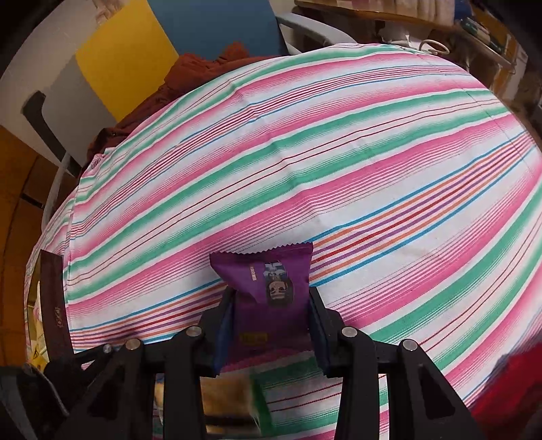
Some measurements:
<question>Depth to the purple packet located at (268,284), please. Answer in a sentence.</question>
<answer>That's 106mm.</answer>
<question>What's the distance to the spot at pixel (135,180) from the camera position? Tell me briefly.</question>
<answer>Estimated at 234mm.</answer>
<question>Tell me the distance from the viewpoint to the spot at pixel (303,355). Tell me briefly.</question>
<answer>Approximately 124mm.</answer>
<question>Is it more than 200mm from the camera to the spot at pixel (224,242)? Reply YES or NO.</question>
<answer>NO</answer>
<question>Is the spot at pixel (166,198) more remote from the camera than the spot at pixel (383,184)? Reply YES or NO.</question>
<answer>YES</answer>
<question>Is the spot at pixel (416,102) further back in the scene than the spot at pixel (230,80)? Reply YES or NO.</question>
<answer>NO</answer>
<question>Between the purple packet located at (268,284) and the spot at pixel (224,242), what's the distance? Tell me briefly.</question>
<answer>About 76mm apart.</answer>
